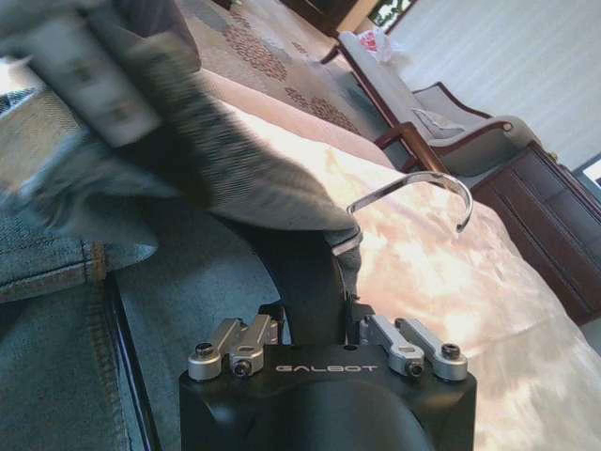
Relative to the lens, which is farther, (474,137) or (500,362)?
(474,137)

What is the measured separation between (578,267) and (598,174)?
81.3 cm

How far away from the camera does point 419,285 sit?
1.973ft

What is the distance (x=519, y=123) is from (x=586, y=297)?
3.925 ft

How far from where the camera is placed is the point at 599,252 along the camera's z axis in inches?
89.39

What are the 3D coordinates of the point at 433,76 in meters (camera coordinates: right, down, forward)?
(1.363, -1.502, 3.623)

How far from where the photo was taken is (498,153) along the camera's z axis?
9.171 ft

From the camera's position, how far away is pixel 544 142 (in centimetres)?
293.0

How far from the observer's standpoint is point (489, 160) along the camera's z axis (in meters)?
2.901

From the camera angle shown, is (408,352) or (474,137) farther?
(474,137)

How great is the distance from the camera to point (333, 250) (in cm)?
20.7

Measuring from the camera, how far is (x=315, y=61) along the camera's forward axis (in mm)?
3603

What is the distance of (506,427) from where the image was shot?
0.501 meters

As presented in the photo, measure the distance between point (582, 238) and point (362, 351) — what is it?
2.854 metres

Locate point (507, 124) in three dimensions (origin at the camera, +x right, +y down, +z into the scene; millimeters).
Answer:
(1421, -694, 2446)

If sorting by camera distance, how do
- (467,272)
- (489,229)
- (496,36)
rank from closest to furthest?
(467,272) → (489,229) → (496,36)

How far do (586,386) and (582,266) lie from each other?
187.5 centimetres

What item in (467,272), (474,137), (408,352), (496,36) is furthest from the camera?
(496,36)

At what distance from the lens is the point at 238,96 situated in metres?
1.031

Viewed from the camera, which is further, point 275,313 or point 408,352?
point 275,313

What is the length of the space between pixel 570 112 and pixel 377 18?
3279 mm

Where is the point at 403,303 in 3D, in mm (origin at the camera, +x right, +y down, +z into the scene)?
(153, 109, 522)

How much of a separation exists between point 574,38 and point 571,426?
10.835 feet
